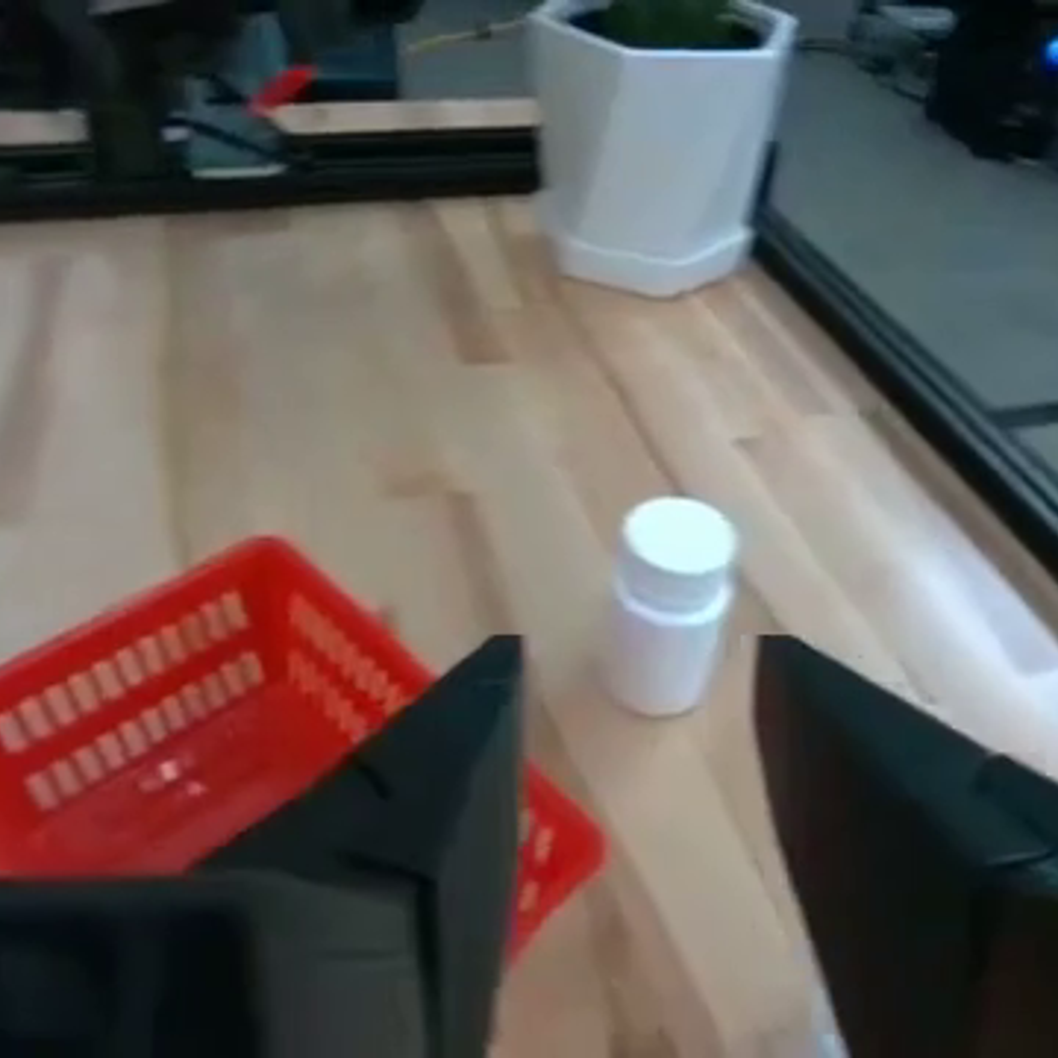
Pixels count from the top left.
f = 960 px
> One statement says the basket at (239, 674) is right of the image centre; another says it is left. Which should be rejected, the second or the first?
The first.
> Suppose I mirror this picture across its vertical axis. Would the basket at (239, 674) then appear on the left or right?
Right.
